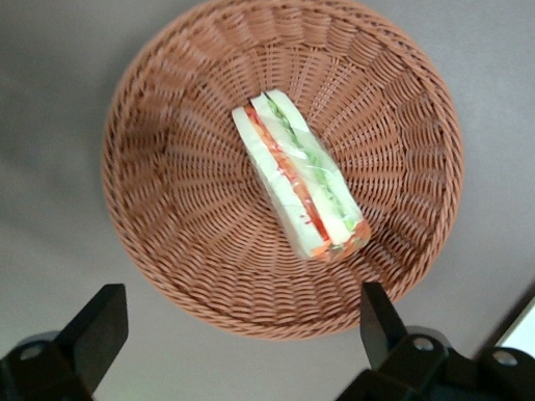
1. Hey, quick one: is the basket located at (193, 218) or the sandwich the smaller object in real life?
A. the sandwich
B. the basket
A
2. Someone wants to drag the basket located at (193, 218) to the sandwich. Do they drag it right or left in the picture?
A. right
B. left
A
